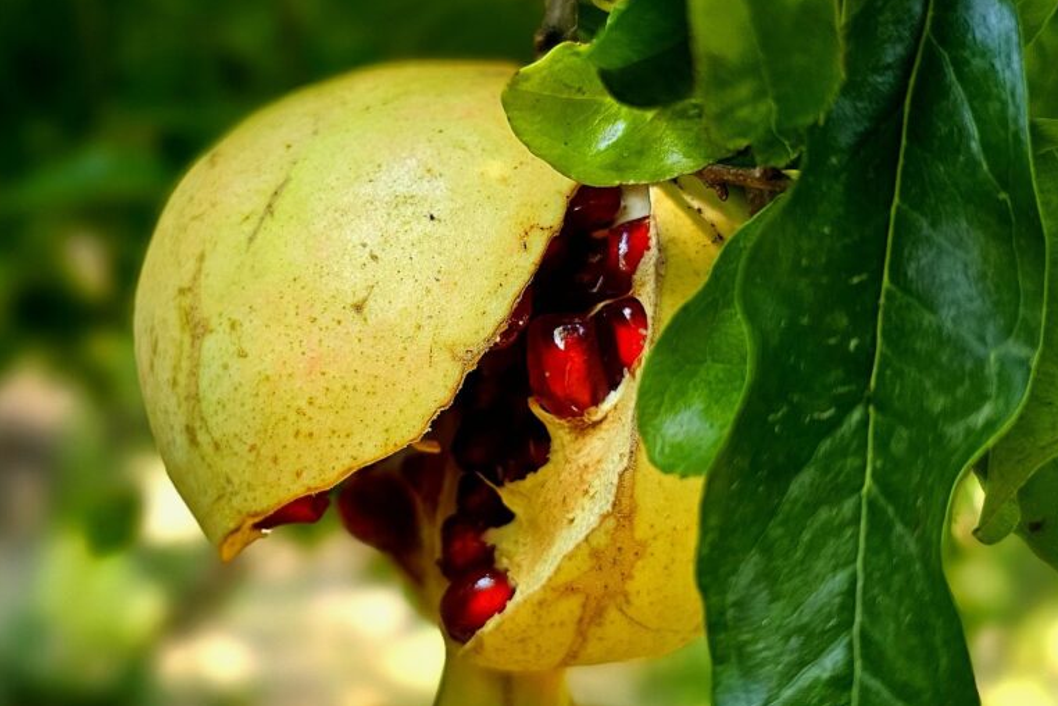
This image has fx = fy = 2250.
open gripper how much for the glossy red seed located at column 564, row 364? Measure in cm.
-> 0.9 centimeters
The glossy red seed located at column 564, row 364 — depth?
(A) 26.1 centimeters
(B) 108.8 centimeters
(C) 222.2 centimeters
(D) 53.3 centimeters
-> A
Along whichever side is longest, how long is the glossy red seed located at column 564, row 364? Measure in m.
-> 0.012 meters
